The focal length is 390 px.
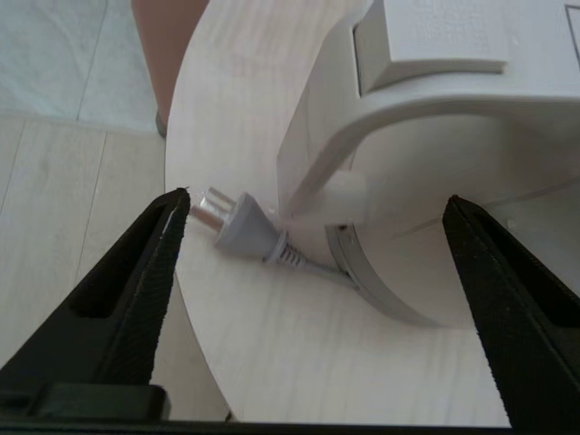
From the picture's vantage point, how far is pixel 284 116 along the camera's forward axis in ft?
0.907

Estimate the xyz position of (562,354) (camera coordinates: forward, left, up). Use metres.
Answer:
(0.073, -0.051, -0.026)

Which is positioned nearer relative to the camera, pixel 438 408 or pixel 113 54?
pixel 438 408

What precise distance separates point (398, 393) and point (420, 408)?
0.69 inches

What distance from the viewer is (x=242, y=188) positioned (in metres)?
0.258

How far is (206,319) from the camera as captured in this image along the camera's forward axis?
23.6cm

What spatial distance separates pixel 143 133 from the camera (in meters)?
1.051

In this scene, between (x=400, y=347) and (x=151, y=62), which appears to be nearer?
(x=400, y=347)

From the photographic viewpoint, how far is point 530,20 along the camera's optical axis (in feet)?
0.305

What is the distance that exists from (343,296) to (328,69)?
17.8cm

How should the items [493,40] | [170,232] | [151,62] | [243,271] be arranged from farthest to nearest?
1. [151,62]
2. [243,271]
3. [170,232]
4. [493,40]

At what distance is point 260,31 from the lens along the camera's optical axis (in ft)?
0.955

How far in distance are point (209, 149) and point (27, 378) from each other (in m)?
0.210

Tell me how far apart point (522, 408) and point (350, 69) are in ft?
0.281

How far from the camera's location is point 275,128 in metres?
0.273

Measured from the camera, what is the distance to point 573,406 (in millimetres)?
68

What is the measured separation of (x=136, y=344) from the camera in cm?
8.0

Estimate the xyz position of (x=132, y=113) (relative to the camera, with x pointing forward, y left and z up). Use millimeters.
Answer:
(1058, 425, 281)

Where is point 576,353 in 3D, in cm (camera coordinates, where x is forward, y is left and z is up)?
(7.3, -5.4, -2.5)

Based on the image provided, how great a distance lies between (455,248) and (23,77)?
4.055ft

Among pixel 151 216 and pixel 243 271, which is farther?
pixel 243 271

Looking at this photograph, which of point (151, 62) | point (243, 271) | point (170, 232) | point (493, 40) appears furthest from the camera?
point (151, 62)

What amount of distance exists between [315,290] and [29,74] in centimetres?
113.4
